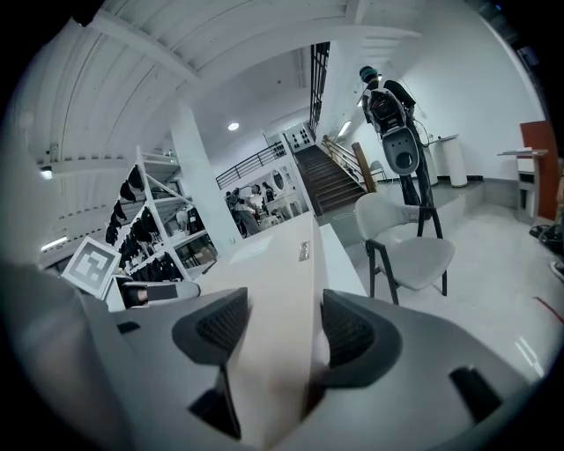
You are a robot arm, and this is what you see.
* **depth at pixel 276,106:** 5.29 meters
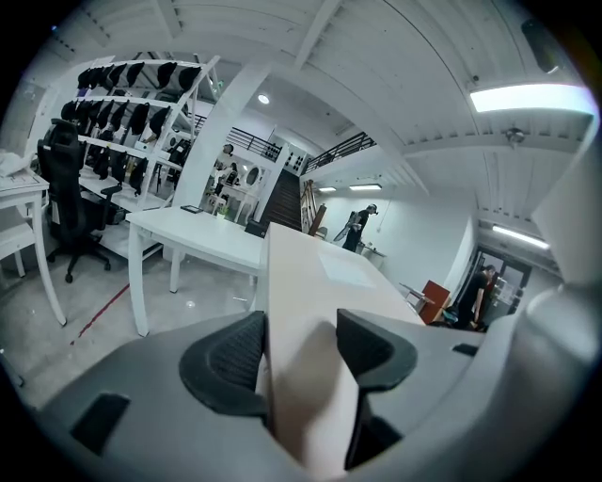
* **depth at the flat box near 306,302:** 0.11 meters
